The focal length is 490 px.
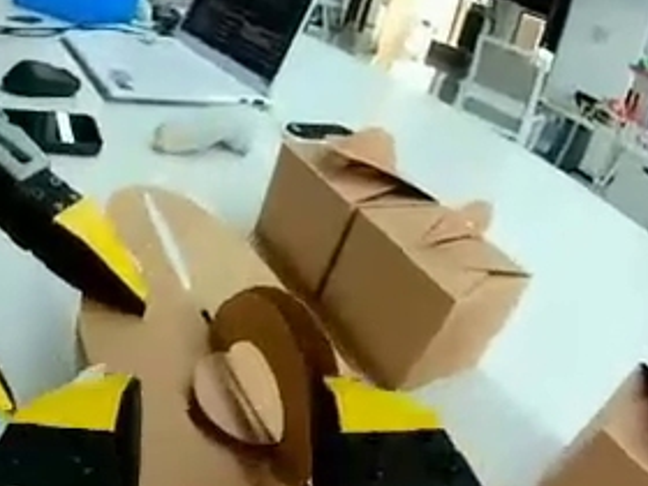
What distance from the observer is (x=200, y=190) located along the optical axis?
1.418 feet

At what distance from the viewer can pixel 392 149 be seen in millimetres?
375

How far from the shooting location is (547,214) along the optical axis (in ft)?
2.41

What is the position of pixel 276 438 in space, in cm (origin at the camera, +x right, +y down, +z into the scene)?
(-1.2, 6.3, 14.6)

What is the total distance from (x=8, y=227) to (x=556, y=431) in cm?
36.4

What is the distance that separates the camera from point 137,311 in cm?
16.8

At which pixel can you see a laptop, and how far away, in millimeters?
(253, 12), 719 millimeters

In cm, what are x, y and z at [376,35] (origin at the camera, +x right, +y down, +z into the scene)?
(67.3, -236.2, 530.7)

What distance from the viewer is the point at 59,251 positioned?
6.48 inches

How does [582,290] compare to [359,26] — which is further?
[359,26]

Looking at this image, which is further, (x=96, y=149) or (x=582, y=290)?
(x=582, y=290)

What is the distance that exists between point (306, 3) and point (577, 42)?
4.88 metres

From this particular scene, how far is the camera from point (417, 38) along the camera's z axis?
5296 mm

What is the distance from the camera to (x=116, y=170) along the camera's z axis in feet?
1.35

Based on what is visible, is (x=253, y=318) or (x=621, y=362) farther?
(x=621, y=362)

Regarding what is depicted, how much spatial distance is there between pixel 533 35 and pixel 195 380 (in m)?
5.95

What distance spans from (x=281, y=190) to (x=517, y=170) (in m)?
0.68

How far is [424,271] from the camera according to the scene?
0.28 meters
